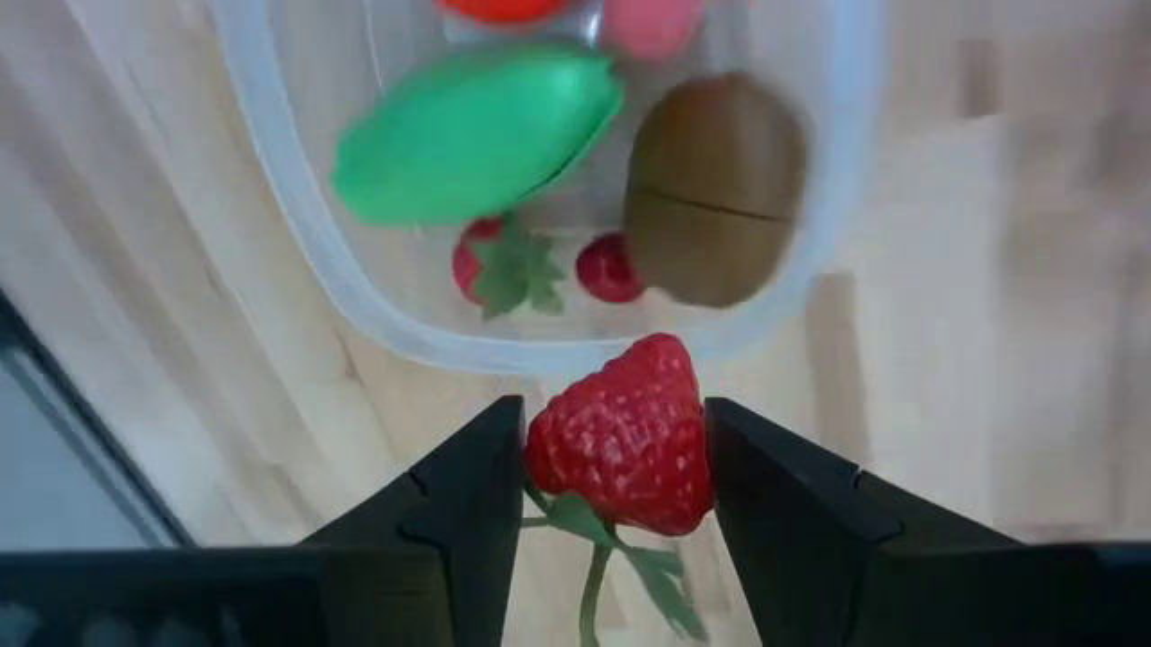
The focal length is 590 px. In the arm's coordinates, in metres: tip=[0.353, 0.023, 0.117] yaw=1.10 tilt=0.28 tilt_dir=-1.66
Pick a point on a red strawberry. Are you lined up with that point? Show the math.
Red strawberry: pixel (605, 272)
Spot straight below the gripper: (630, 419)
Error right in the image ≈ -0.028 m
Error up in the image ≈ -0.014 m, ignoring height (the point only appears above the landing spot because of the viewpoint)
Image right, in the arm's axes = (cos(yaw), sin(yaw)) = (cos(1.10), sin(1.10)) = (0.454, 0.891)
Image up, in the arm's axes = (-sin(yaw), cos(yaw)) = (-0.891, 0.454)
Move = error right × image right + error up × image up = -0.028 × (0.454, 0.891) + (-0.014) × (-0.891, 0.454) = (0.000, -0.031) m
Target = tip + move = (0.353, 0.023) + (0.000, -0.031) = (0.353, -0.008) m
Length of the move = √(0.000² + (-0.031)²) = 0.031 m
Lined up (within 0.02 m)? 0.031 ≥ 0.02, so no
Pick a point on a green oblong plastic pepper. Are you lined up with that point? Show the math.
Green oblong plastic pepper: pixel (490, 123)
Spot straight below the gripper: (630, 419)
Error right in the image ≈ -0.057 m
Error up in the image ≈ 0.039 m
Image right, in the arm's axes = (cos(yaw), sin(yaw)) = (cos(1.10), sin(1.10)) = (0.454, 0.891)
Image up, in the arm's axes = (-sin(yaw), cos(yaw)) = (-0.891, 0.454)
Move = error right × image right + error up × image up = -0.057 × (0.454, 0.891) + 0.039 × (-0.891, 0.454) = (-0.061, -0.033) m
Target = tip + move = (0.353, 0.023) + (-0.061, -0.033) = (0.292, -0.010) m
Length of the move = √((-0.061)² + (-0.033)²) = 0.069 m
Lined up (within 0.02 m)? 0.069 ≥ 0.02, so no
